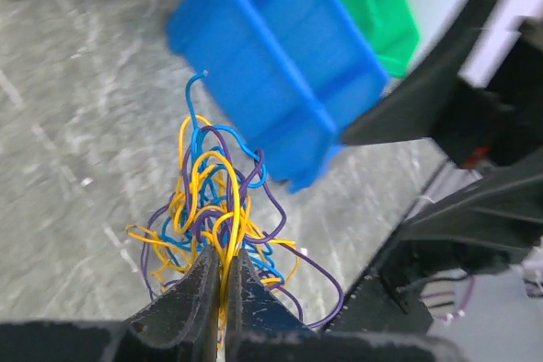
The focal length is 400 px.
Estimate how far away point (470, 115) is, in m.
0.260
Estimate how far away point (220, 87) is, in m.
0.423
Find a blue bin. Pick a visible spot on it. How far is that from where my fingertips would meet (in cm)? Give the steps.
Where the fingertips would meet: pixel (228, 255), depth ≈ 14.9 cm
Blue bin: pixel (271, 53), depth ≈ 35.3 cm
Ahead = object depth - fingertip depth = 35.3 - 14.9 = 20.4 cm
Right of the fingertips ≈ 3.0 cm
Down from the fingertips ≈ -15.5 cm
Total distance = √(ahead² + right² + down²) = √(20.4² + 3.0² + (-15.5)²) = 25.8 cm
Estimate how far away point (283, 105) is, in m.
0.381
